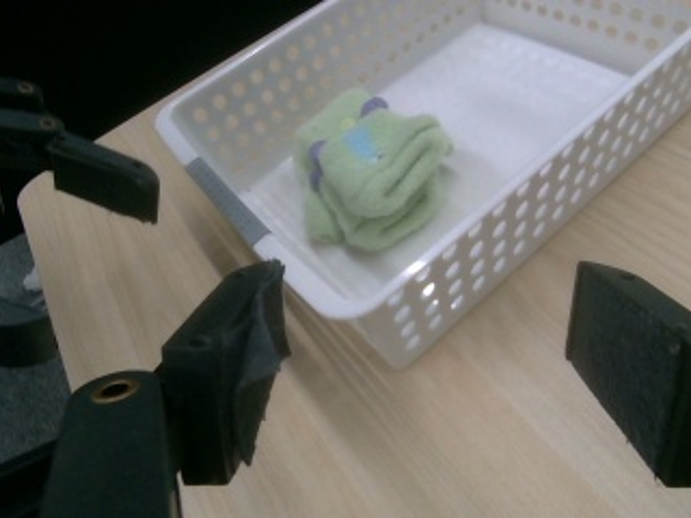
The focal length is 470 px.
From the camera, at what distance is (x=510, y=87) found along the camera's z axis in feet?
1.098

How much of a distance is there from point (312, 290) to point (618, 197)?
191 mm

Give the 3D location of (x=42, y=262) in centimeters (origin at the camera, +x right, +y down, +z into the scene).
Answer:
(-23.6, 0.3, 38.4)

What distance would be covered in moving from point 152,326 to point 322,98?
0.201 meters

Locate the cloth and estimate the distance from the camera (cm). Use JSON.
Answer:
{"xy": [374, 165], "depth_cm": 26.5}

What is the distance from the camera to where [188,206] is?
367 millimetres

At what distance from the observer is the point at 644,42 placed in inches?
11.46

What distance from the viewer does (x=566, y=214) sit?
0.246 meters

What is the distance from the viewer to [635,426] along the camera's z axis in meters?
0.077

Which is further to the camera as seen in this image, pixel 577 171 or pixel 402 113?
pixel 402 113

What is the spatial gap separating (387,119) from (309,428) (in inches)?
7.24

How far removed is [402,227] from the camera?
0.277 meters

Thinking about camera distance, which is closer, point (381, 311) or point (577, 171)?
point (381, 311)

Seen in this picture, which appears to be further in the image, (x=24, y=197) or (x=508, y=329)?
(x=24, y=197)

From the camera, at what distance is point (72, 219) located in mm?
404

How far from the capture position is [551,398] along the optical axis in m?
0.212

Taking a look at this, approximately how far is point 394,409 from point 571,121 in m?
0.219

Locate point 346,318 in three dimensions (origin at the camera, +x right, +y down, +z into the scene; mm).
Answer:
(1, 22, 174)

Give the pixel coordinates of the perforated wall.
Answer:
(532, 162)
